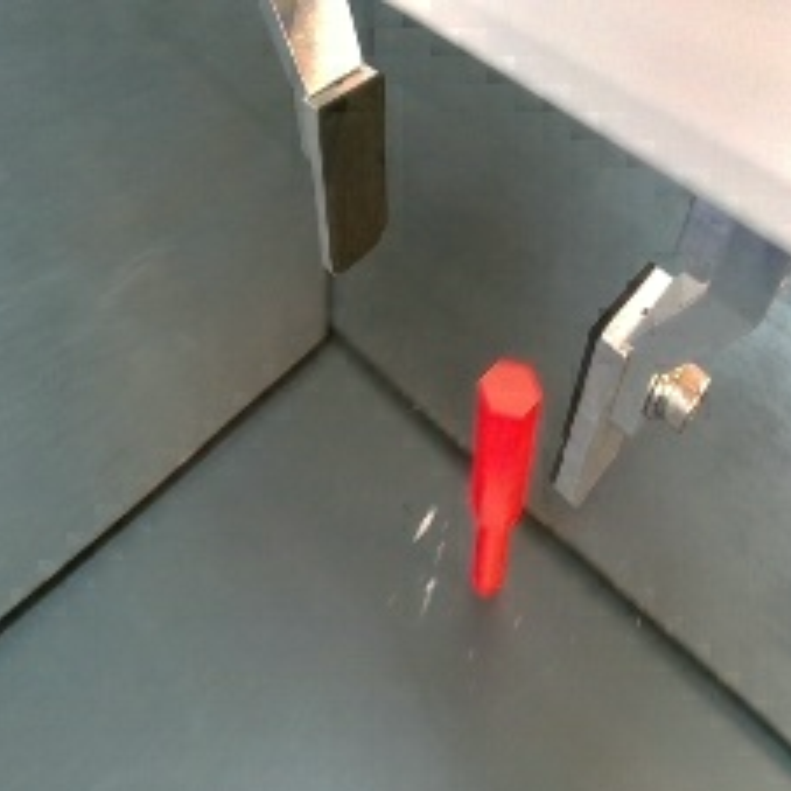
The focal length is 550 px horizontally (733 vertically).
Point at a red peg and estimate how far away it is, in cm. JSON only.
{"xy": [509, 397], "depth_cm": 19.6}
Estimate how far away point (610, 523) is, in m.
0.26
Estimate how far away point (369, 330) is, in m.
0.34
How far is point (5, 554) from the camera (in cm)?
26.0
